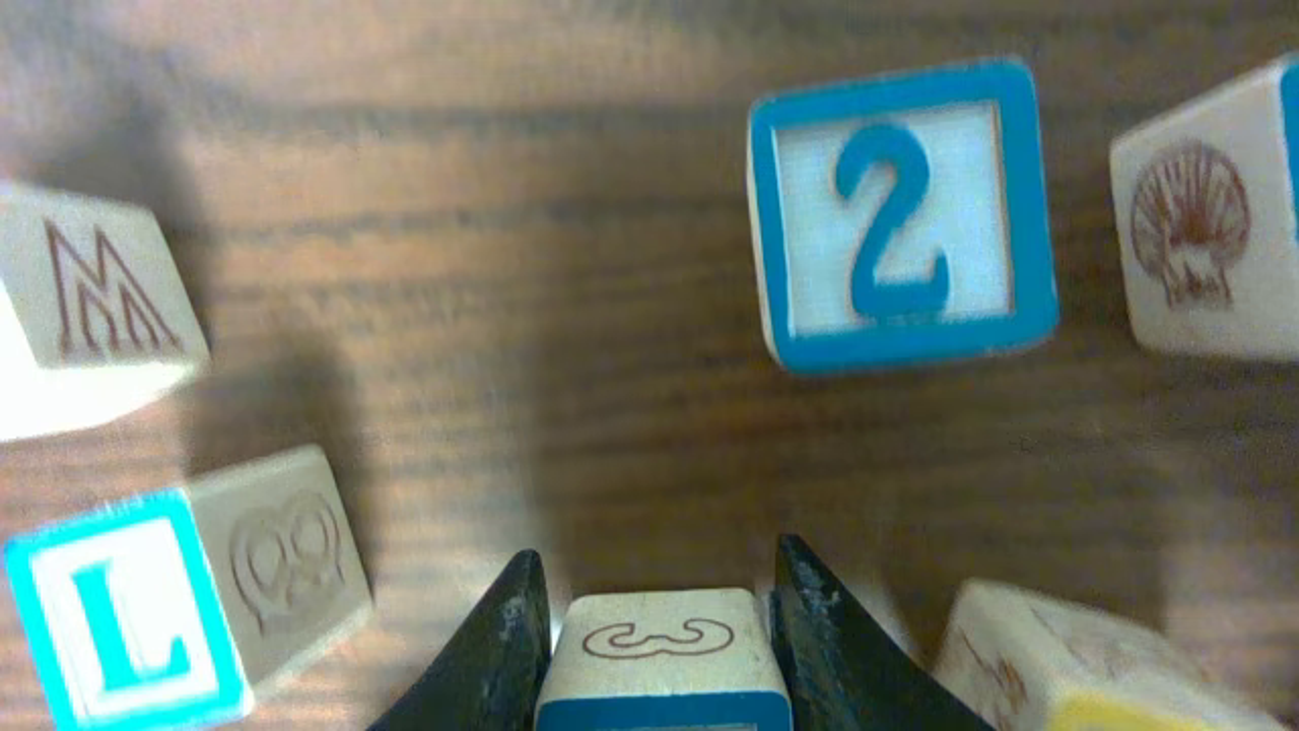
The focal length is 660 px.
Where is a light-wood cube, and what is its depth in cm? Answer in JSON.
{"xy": [1206, 161], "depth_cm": 7.4}
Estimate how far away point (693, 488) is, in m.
0.105
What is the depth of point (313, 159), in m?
0.111
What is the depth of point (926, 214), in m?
0.069
